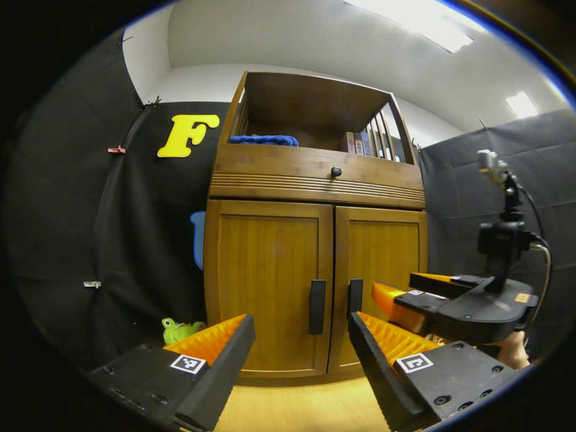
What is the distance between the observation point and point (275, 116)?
33.74 inches

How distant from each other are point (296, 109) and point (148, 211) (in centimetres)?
86.4

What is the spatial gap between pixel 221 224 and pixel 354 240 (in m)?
0.30

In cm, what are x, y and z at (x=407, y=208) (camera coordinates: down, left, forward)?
(-2.7, -32.9, 48.6)

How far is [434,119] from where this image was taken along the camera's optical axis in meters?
1.79

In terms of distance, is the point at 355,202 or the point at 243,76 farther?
the point at 243,76

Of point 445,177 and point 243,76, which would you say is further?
point 445,177

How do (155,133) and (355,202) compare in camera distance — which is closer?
(355,202)

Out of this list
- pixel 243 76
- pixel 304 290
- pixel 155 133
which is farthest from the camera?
pixel 155 133

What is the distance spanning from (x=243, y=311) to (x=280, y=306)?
8.5 cm

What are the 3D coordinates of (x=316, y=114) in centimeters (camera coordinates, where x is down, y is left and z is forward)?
(-54.0, -12.6, 83.0)

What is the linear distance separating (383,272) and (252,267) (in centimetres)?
31.5

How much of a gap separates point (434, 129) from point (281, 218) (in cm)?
245.8

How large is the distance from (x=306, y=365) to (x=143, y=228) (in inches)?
35.46

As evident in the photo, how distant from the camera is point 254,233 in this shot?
0.43 meters

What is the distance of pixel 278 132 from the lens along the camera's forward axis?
2.991 ft

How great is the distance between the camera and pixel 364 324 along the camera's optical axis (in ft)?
0.38

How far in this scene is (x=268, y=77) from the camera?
60.7 cm

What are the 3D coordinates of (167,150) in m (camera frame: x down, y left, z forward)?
(-0.385, 0.620, 0.852)

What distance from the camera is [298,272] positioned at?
423mm

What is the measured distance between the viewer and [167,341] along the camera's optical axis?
0.41 meters

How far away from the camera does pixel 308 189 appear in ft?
1.51

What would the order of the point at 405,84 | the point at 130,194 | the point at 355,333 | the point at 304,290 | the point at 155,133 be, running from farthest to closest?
the point at 405,84 > the point at 155,133 > the point at 130,194 > the point at 304,290 > the point at 355,333
